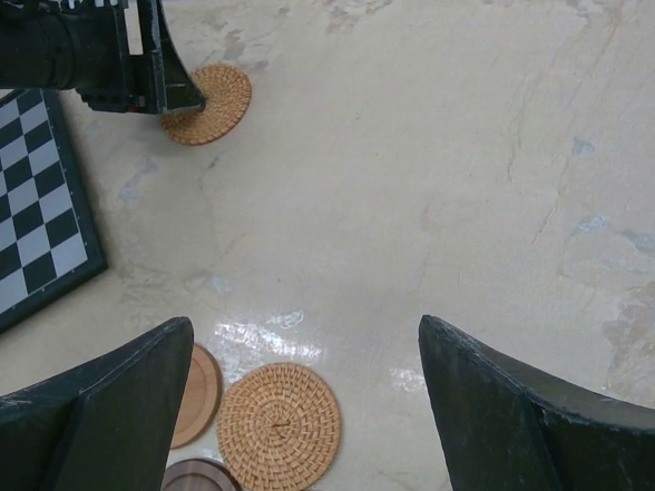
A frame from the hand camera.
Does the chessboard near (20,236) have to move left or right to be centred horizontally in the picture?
right
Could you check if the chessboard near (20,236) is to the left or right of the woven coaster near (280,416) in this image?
left
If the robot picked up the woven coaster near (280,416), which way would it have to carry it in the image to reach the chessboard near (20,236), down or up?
up
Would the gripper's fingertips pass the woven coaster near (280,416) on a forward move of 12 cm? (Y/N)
Y
